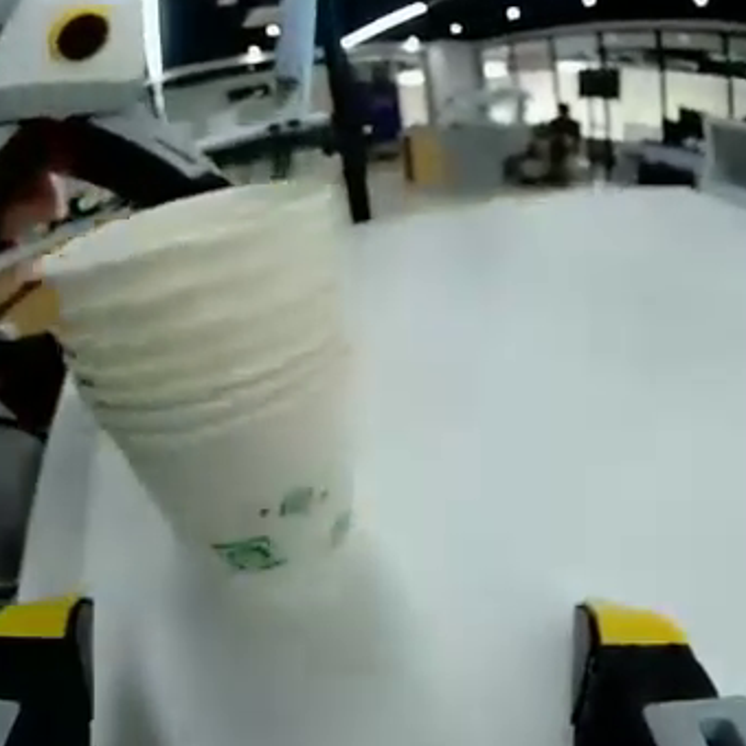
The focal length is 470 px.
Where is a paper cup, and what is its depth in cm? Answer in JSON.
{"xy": [253, 488], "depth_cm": 10.9}
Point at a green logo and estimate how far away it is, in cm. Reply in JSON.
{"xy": [253, 554], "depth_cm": 12.7}
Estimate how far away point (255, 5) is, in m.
3.858
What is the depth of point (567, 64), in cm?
386.2
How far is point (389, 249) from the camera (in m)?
0.457
